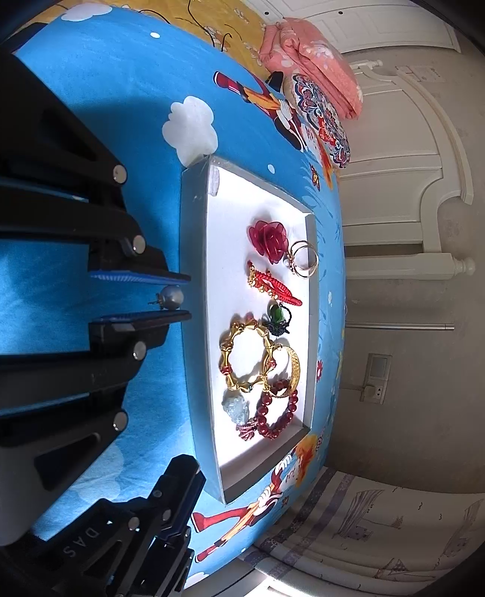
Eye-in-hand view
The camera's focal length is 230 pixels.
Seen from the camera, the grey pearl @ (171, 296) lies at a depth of 0.118m.
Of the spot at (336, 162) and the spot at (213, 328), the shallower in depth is the spot at (213, 328).
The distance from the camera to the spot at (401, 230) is 0.631m.
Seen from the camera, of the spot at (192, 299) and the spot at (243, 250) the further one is the spot at (243, 250).
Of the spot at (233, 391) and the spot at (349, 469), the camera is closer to the spot at (233, 391).
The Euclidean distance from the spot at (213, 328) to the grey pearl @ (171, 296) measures 0.071m.
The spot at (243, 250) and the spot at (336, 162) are 0.619m apart.
